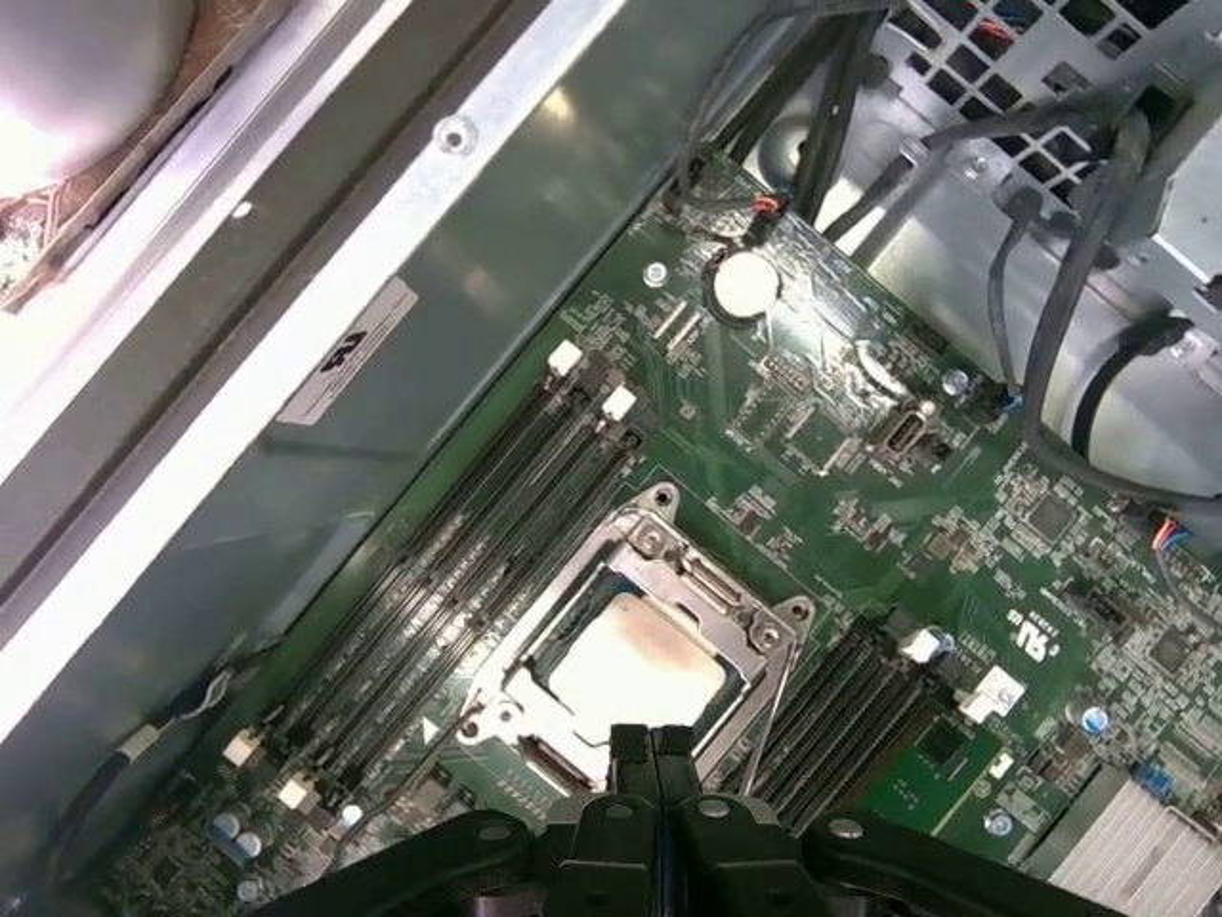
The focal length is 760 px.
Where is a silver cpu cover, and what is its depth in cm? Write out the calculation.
Pixel: (646, 635)
Endpoints: (552, 780), (721, 568)
Apparent span = √((721 − 552)² + (780 − 568)²) = 271 px
True span ≈ 8.3 cm
Distance = focal length × true span / apparent span = 760 × 8.3 / 271 = 23.3 cm
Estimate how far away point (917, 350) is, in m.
0.24
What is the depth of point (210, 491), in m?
0.09
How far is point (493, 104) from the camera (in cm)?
8.8
